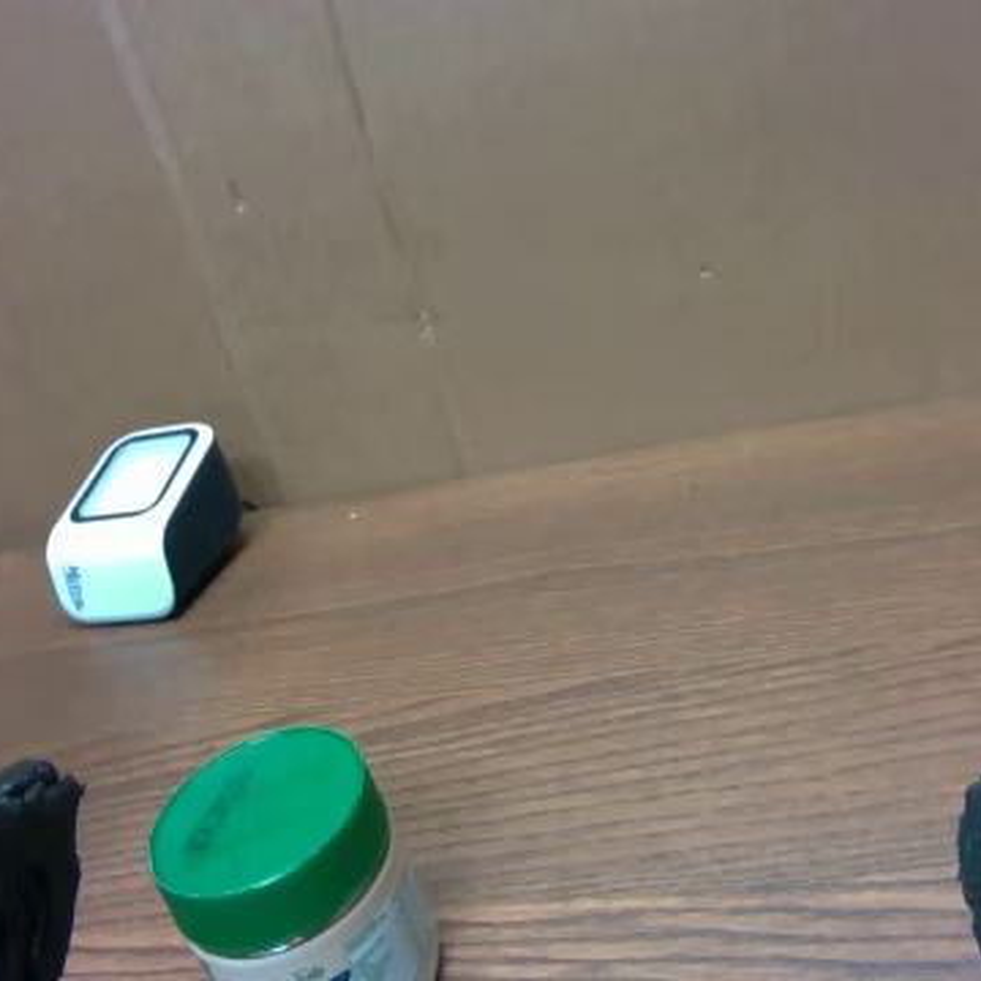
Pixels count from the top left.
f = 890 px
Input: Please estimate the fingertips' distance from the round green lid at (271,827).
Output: 18.4 cm
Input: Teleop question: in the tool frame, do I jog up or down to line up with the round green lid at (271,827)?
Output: down
